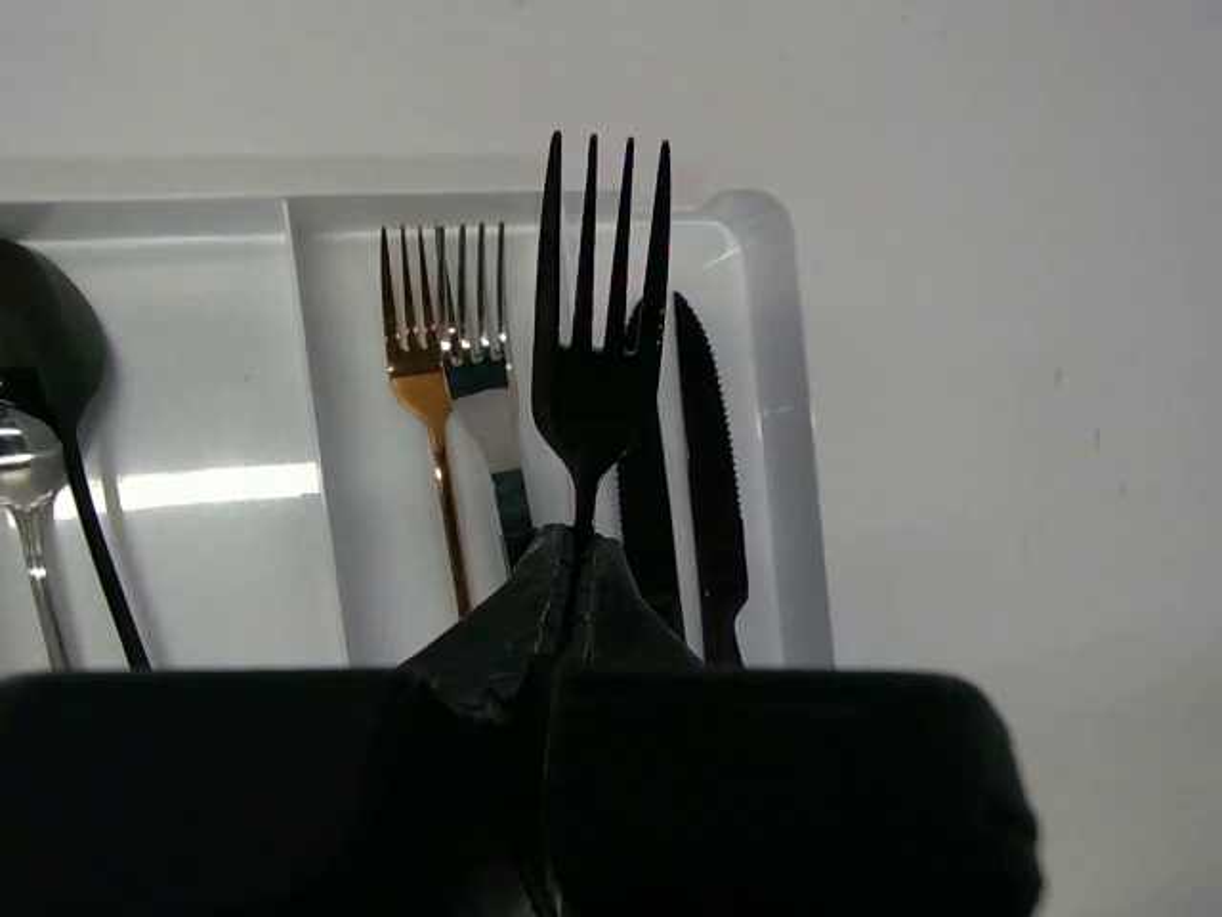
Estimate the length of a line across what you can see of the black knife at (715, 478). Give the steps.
True size: about 1.8 cm
Edges: (690, 481), (736, 476)
Size in pixels = sqrt((736 - 690)^2 + (481 - 476)^2) = 46 px
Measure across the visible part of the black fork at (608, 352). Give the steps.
True size: about 2.4 cm
Edges: (535, 349), (661, 355)
Size in pixels = sqrt((661 - 535)^2 + (355 - 349)^2) = 126 px
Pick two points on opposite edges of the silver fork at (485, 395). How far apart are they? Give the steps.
True size: about 2.0 cm
Edges: (453, 399), (514, 393)
Size in pixels = sqrt((514 - 453)^2 + (399 - 393)^2) = 61 px
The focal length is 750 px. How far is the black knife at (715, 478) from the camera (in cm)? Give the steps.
Distance = focal length * true size / size in pixels = 750 * 1.8 / 46 = 29.3 cm
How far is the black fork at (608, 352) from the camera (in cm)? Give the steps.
Distance = focal length * true size / size in pixels = 750 * 2.4 / 126 = 14.3 cm
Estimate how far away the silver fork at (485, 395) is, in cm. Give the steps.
Distance = focal length * true size / size in pixels = 750 * 2.0 / 61 = 24.6 cm
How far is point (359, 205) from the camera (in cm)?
22.2
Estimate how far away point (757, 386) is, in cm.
28.9
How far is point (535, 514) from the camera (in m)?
0.262
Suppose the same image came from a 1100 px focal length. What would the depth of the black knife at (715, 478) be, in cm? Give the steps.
Distance = focal length * true size / size in pixels = 1100 * 1.8 / 46 = 43.0 cm
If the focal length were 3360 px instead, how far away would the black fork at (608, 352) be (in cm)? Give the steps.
Distance = focal length * true size / size in pixels = 3360 * 2.4 / 126 = 64.0 cm
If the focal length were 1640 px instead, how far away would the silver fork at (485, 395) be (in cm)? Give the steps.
Distance = focal length * true size / size in pixels = 1640 * 2.0 / 61 = 53.8 cm
